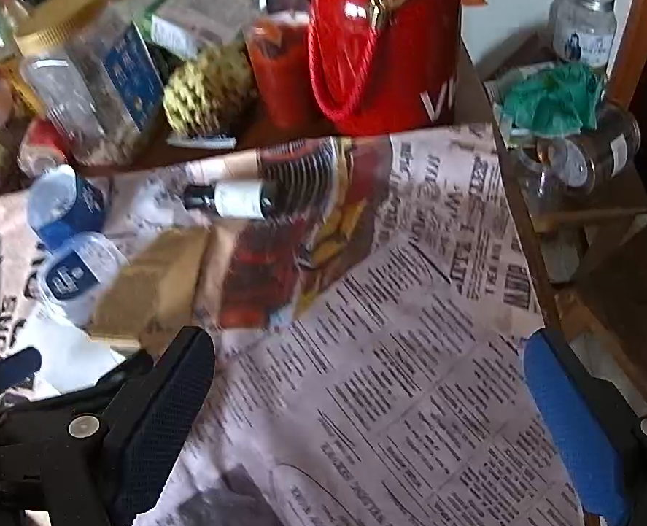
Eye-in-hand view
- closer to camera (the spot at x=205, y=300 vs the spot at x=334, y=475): the spot at x=334, y=475
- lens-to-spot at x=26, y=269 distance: 13 in
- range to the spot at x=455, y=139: 11 in
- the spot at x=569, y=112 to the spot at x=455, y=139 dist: 13 in
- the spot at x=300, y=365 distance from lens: 10 in
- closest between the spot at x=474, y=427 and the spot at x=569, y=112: the spot at x=474, y=427
